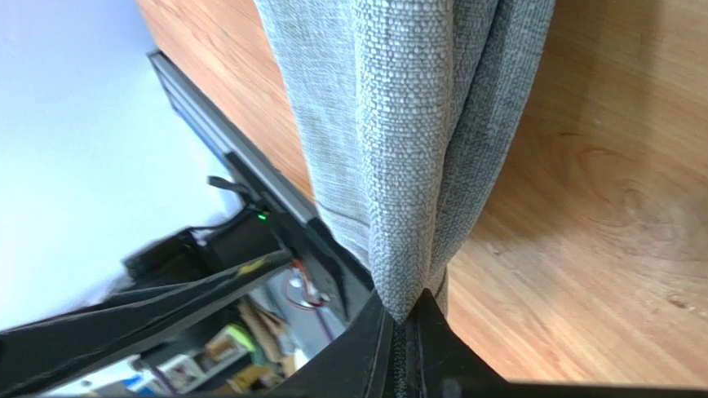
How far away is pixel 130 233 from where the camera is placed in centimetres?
76.1

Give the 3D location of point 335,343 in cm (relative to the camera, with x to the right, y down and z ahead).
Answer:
(-0.3, 2.7, 9.8)

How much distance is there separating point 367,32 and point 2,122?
0.64 m

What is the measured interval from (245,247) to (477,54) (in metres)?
0.36

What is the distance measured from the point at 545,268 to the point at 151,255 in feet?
1.08

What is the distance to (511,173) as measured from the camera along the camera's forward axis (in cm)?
15.9

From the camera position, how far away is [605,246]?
5.43 inches

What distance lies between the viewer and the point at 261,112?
37.4 centimetres

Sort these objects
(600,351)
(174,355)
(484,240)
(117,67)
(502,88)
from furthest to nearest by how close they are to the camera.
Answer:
(117,67), (174,355), (484,240), (600,351), (502,88)

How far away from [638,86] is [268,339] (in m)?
0.92

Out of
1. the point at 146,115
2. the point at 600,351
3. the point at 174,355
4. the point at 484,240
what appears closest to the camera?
the point at 600,351

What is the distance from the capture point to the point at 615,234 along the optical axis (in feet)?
0.43

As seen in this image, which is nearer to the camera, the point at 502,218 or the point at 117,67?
the point at 502,218

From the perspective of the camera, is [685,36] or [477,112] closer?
[685,36]

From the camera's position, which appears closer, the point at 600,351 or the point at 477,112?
the point at 477,112

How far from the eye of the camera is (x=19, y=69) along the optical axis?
588mm

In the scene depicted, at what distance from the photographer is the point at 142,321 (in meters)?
0.15

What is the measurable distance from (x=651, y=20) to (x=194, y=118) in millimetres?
571

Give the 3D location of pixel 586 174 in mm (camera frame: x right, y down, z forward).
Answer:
(60, -6, 131)

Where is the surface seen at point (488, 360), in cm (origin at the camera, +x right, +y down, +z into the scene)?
(6.7, 8.0, 25.0)

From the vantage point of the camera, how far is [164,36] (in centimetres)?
52.4

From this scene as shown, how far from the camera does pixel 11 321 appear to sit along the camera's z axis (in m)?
0.73

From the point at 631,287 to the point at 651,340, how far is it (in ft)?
0.06
